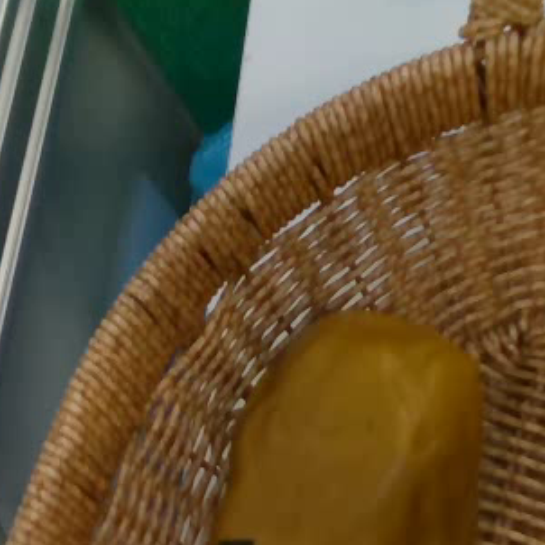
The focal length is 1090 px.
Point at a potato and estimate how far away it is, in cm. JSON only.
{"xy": [354, 480], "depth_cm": 25.1}
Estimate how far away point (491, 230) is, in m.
0.304
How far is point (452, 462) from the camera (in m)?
0.256
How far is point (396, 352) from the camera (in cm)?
26.4
